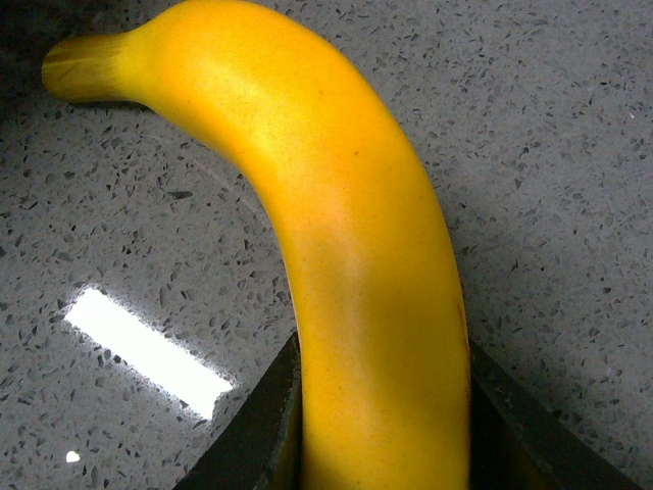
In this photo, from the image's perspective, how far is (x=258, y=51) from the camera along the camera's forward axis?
76mm

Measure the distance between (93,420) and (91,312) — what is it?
28 mm

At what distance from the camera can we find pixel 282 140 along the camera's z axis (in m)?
0.073

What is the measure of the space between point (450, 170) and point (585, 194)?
4.3cm

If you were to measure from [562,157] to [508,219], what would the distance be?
29mm

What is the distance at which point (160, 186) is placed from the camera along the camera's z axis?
0.120 metres

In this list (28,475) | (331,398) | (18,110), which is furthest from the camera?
(18,110)

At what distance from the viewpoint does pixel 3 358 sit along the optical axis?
0.356 ft

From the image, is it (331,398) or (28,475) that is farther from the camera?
(28,475)

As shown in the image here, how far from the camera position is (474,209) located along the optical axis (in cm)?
12.4

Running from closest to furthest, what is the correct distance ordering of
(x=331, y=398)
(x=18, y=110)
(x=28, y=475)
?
1. (x=331, y=398)
2. (x=28, y=475)
3. (x=18, y=110)

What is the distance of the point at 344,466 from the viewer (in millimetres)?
67

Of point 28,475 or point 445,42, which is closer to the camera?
point 28,475

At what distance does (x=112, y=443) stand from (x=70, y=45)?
0.356ft

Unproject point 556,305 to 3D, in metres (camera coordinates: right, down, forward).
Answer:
(0.068, 0.017, 0.119)

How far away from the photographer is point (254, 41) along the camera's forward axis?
0.253ft

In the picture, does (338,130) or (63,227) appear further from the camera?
(63,227)

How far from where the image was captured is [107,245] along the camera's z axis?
0.380ft

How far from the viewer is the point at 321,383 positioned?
0.070 m

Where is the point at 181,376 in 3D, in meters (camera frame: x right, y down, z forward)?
(-0.040, 0.034, 0.110)

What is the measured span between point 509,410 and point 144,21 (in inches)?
5.90

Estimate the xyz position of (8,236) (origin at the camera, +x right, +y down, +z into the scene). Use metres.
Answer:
(-0.091, -0.004, 0.115)

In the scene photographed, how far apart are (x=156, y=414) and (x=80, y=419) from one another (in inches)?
0.79
